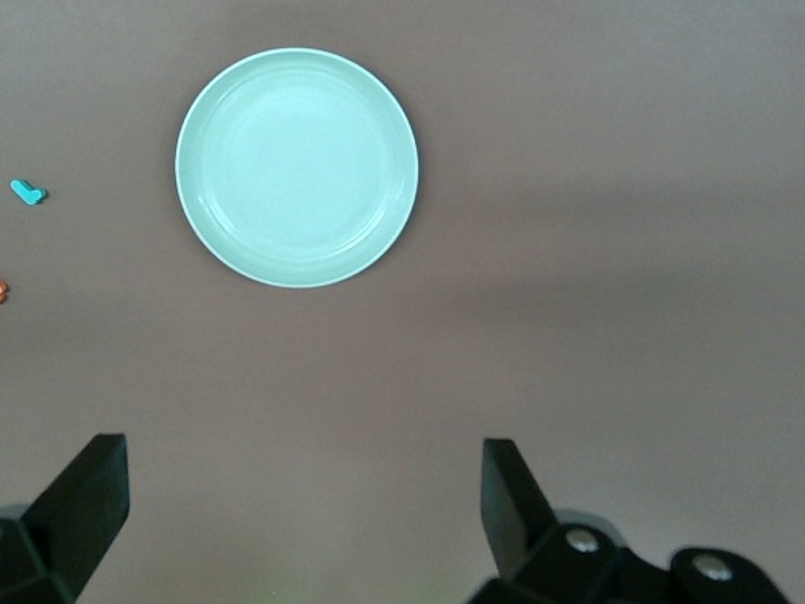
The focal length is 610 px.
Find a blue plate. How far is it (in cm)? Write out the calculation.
Pixel: (300, 159)
Opposite edges: (177, 167), (417, 167)
Size in the image = 417 − 177 = 240 px
True size ≈ 19.7 cm
Distance from the camera = focal length × true size ÷ size in the image = 610 × 19.7 ÷ 240 = 50.1 cm
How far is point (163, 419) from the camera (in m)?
0.576
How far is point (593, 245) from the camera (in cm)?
53.6
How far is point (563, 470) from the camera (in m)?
0.591
